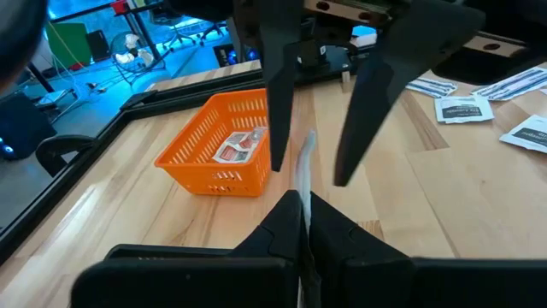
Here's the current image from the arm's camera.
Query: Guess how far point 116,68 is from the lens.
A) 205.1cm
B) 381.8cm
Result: B) 381.8cm
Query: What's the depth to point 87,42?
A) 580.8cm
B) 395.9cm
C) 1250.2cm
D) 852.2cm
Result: B) 395.9cm
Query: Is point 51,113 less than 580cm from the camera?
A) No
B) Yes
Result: B) Yes
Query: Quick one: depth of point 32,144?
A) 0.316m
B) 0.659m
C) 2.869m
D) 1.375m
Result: C) 2.869m
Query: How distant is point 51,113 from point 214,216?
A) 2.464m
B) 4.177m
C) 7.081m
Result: B) 4.177m
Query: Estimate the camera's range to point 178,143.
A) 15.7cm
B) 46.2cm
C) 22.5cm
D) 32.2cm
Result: D) 32.2cm
